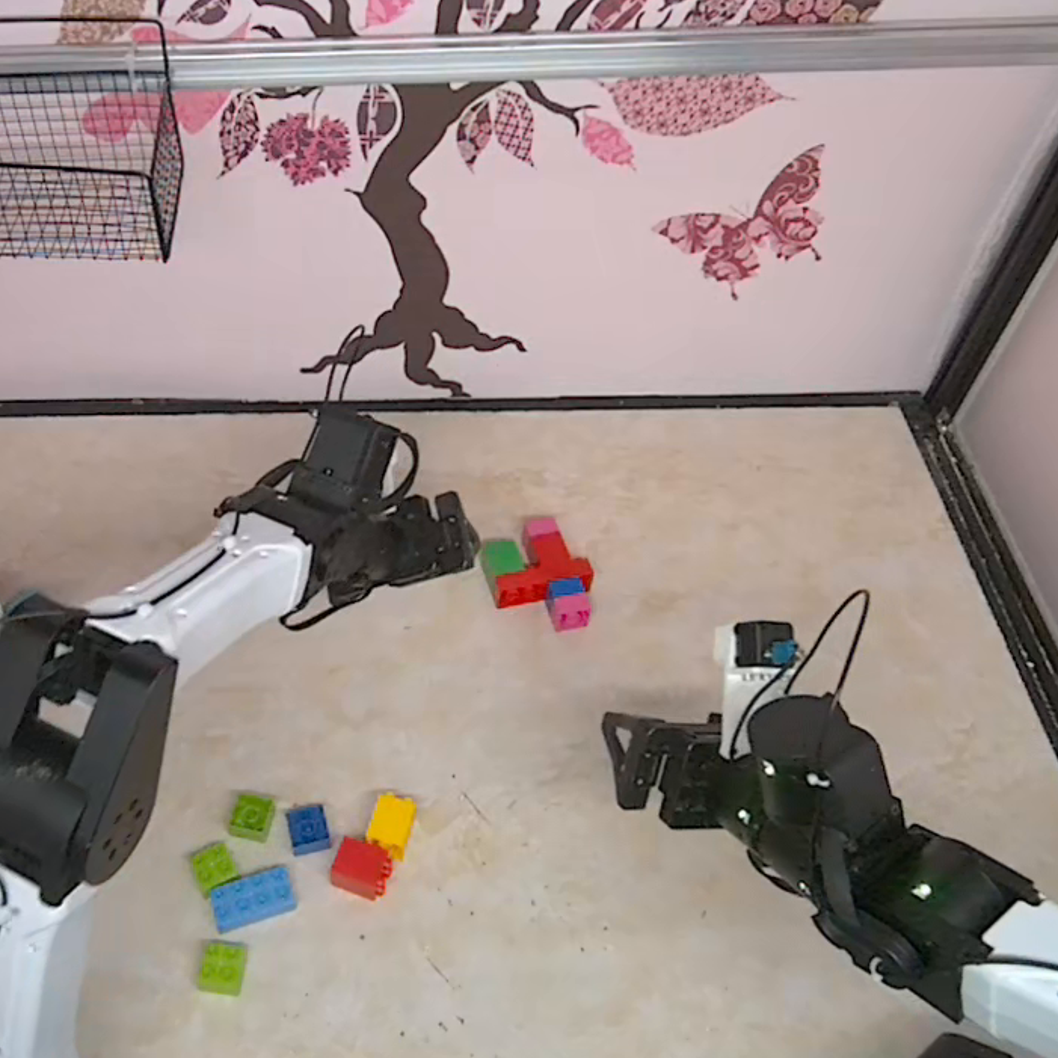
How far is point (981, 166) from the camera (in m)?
1.09
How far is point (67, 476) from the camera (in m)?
1.18
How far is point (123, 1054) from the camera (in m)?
0.82
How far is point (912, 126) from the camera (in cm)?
104.4
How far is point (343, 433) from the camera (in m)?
0.79
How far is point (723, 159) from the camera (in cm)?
106.2
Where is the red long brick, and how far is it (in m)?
(513, 589), 1.056 m
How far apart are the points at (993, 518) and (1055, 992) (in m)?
0.78
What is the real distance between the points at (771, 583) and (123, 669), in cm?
74.9
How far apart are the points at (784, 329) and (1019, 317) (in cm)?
23.1
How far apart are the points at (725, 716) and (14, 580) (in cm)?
68.7
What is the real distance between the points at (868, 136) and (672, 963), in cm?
77.8
